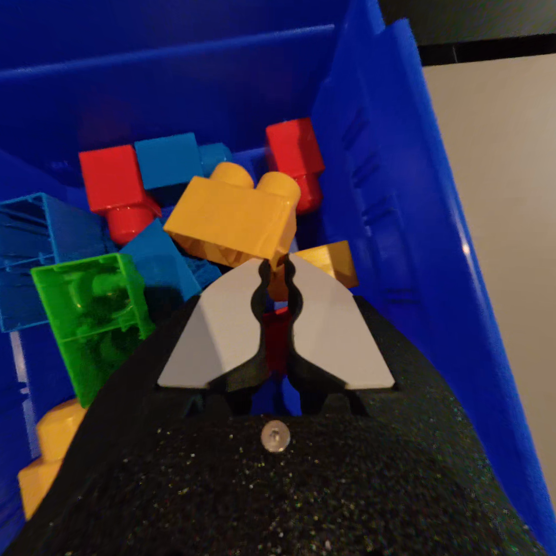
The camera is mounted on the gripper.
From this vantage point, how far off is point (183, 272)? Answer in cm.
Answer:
13.2 centimeters.
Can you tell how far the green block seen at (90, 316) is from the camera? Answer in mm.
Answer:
113 millimeters.
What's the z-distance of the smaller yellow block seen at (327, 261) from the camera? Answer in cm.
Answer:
15.1 centimeters.
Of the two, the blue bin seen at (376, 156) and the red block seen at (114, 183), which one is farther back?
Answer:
The red block.
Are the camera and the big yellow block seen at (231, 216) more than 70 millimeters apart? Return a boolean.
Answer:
True
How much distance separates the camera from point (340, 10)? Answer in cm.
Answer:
10.7 centimeters.
